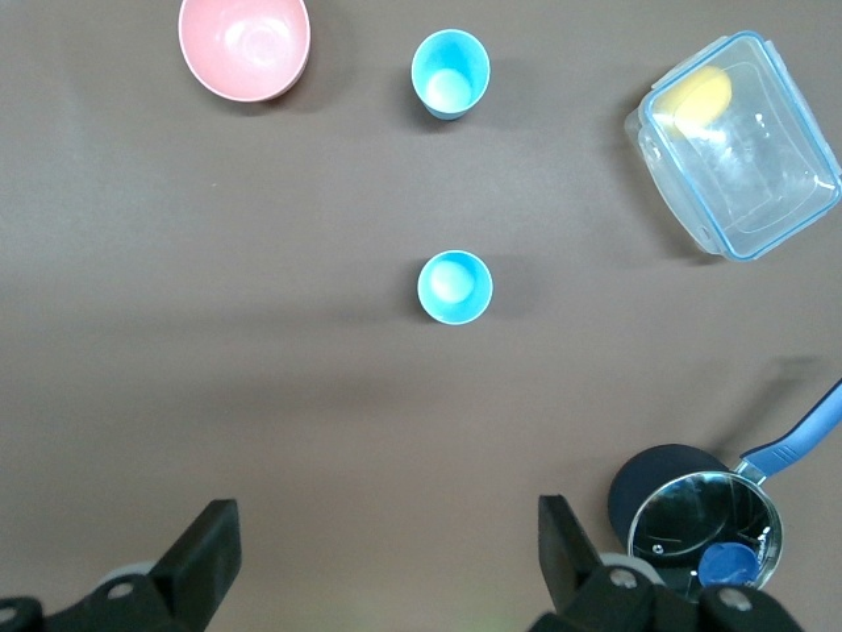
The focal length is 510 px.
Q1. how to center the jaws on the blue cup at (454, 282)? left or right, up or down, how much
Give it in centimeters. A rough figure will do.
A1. 5 centimetres right and 5 centimetres up

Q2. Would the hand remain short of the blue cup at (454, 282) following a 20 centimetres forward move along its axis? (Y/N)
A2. Y

